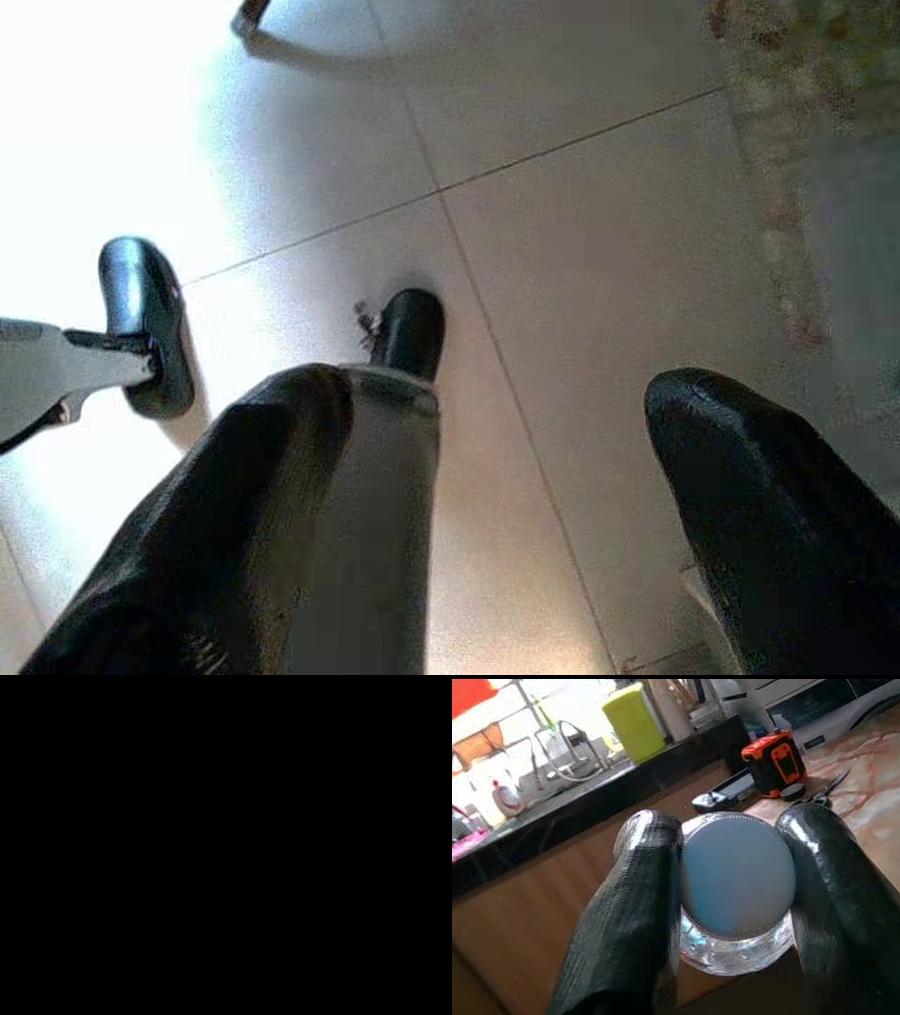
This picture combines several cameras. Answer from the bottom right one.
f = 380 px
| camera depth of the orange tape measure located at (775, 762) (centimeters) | 64.1 |
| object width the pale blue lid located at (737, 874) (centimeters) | 2.6 |
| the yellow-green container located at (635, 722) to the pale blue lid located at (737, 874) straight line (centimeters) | 109.5 |
